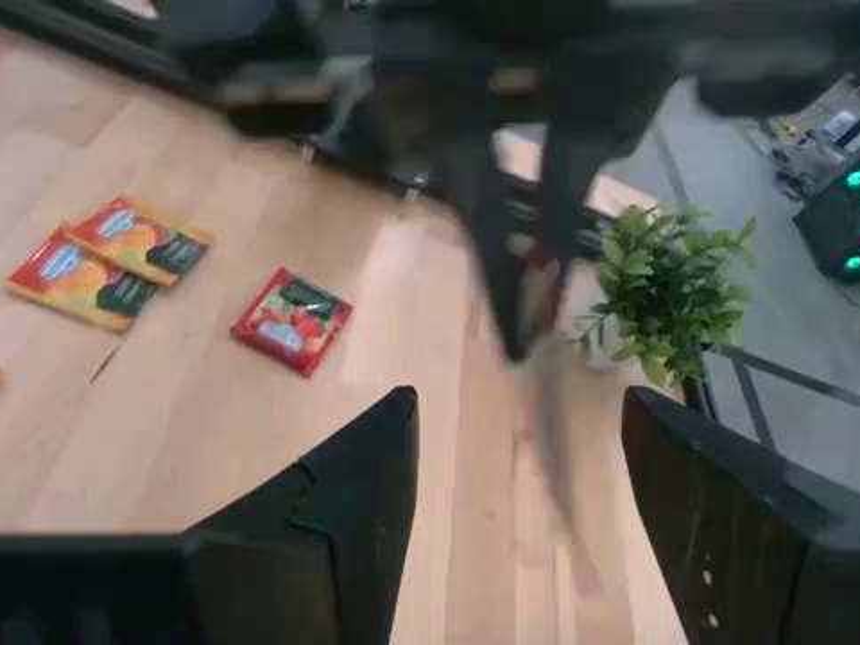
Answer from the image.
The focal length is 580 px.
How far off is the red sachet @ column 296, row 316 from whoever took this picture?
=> 43.6cm
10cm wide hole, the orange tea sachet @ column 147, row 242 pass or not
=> yes
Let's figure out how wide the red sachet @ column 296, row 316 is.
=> 6.3cm
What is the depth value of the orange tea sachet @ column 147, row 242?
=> 41.3cm
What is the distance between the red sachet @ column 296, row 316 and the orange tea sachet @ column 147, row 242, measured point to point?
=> 11.5cm
